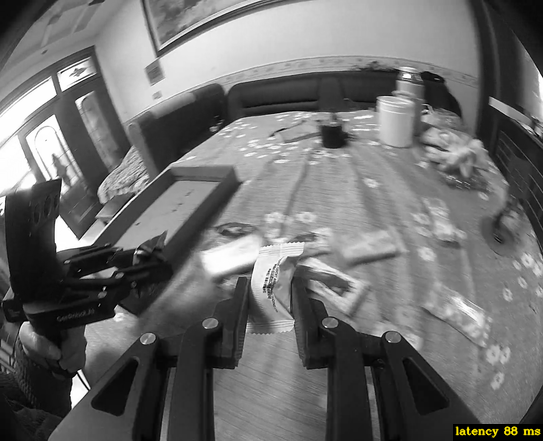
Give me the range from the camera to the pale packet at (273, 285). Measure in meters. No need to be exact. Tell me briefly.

0.11 m or so.

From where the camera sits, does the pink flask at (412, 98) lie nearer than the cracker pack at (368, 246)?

no

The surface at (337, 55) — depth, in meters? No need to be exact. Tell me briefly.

Around 1.14 m.

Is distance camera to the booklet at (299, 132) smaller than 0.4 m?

no

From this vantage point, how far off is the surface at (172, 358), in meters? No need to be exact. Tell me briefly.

Looks like 0.06 m.

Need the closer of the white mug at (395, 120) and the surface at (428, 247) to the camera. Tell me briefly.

The surface at (428, 247), by the look of it.

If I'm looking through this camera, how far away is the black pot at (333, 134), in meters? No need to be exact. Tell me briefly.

The black pot at (333, 134) sits about 0.41 m away.

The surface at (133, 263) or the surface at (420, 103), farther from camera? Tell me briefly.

The surface at (420, 103) is the farther one.

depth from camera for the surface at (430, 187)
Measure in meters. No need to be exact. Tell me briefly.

About 0.27 m from the camera.

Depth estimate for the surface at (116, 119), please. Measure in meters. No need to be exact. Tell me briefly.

Maybe 2.32 m.

